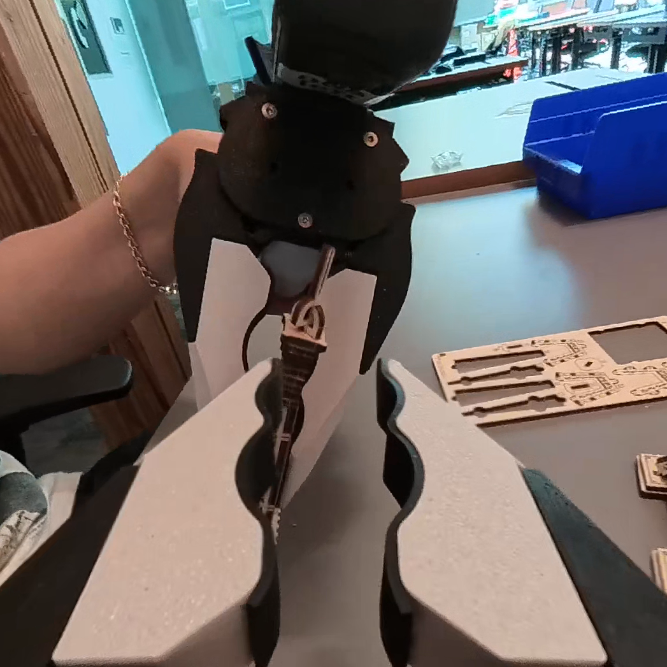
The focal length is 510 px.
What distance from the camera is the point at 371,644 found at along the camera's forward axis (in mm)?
188

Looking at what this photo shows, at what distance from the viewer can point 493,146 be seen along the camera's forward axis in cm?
91.8

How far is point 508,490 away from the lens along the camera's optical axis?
0.085m

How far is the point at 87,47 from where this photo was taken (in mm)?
4377

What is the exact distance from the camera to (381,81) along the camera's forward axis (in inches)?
6.29

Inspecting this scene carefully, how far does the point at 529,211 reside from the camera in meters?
0.646

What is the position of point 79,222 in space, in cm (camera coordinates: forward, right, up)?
(34.0, -16.2, 6.7)

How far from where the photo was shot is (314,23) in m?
0.136

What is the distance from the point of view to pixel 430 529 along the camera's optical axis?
77 millimetres

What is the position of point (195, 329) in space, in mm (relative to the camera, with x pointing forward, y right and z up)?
(198, -53, 0)

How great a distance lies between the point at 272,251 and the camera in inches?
8.80
